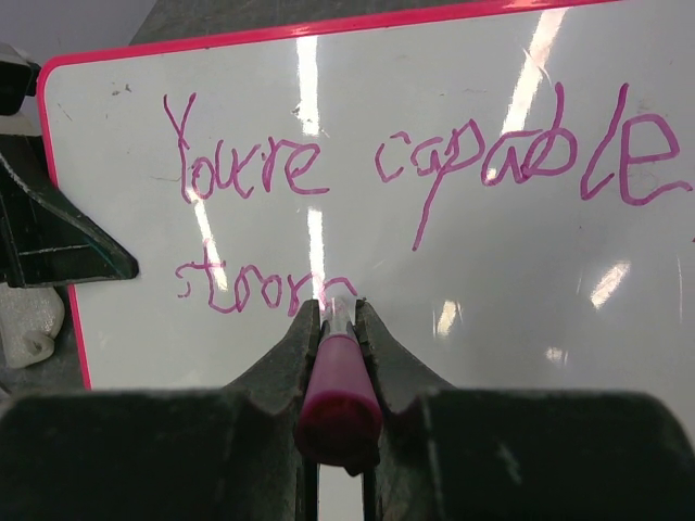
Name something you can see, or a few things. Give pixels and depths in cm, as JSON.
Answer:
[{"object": "whiteboard", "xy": [500, 359], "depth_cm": 19.9}]

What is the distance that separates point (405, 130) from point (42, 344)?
455 mm

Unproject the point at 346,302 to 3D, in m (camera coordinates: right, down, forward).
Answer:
(0.001, 0.022, 0.223)

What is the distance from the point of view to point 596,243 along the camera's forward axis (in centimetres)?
17.5

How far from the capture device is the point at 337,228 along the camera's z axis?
0.217 metres

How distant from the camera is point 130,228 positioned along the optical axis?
267 millimetres

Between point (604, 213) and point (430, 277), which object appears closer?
point (604, 213)

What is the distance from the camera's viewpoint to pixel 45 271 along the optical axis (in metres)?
0.285

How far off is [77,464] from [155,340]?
0.272 meters

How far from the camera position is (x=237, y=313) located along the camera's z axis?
252 millimetres

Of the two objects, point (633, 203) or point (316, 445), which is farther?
point (633, 203)

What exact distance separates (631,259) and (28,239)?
345 mm

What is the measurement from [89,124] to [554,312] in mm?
284

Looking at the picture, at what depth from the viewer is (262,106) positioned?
0.714 ft

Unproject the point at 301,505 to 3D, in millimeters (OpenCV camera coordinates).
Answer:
(-8, 46, 79)

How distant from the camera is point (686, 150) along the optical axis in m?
0.158

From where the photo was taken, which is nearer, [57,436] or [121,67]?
[57,436]

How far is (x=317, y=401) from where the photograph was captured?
0.071 m
